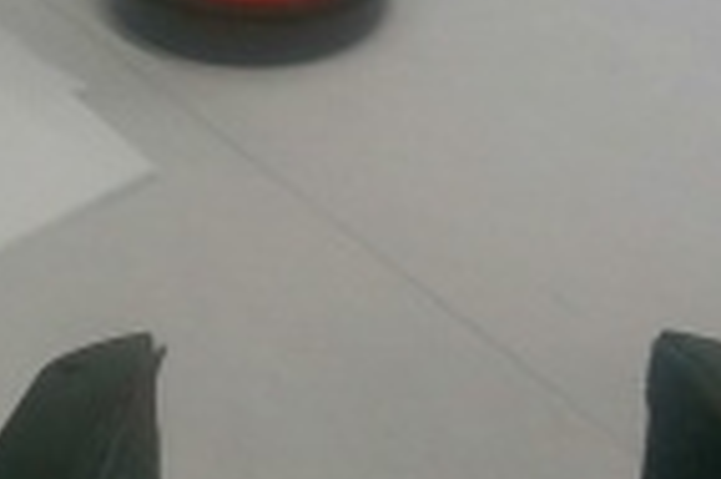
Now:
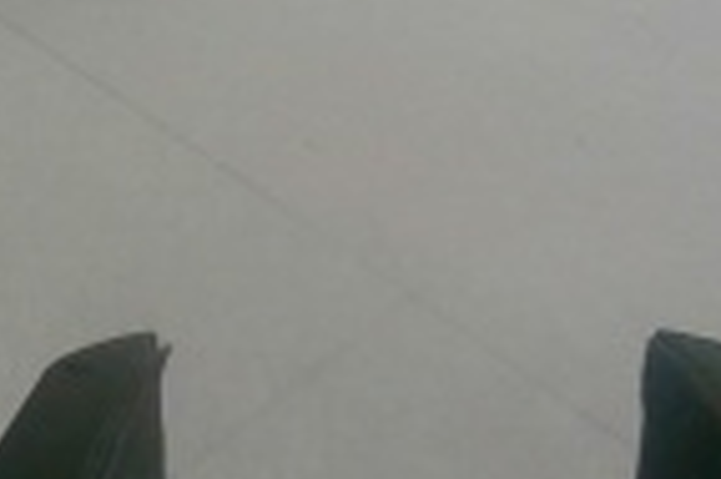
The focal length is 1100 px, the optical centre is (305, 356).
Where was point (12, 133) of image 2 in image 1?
[237, 270]
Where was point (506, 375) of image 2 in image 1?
out of view
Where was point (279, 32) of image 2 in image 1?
[512, 158]
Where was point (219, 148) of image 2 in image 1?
[461, 297]
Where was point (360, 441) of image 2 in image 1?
out of view
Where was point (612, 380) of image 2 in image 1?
out of view
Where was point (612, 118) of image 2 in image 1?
out of view
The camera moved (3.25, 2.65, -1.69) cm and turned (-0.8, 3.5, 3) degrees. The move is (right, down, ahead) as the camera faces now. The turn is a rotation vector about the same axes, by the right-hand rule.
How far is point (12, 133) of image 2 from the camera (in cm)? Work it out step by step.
In image 1: (237, 270)
Lens distortion: small
With the camera's turn undone = (237, 270) rotated by (0.8, -3.5, -3) degrees = (164, 259)
Parallax in x = 164 - 12 = 152 px
Pixels from centre = 164 - 305 = -141 px
Depth = (focal length · move right - pixels from centre · move ahead) / parallax = (1100 · 3.25 - (-141) · (-1.69)) / 152 = (3575 - 238.29) / 152 = 3336.71 / 152 = 22.0 cm
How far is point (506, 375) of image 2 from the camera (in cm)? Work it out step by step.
In image 1: out of view, so can't triangulate
Depth by eye ≈ 18.1 cm
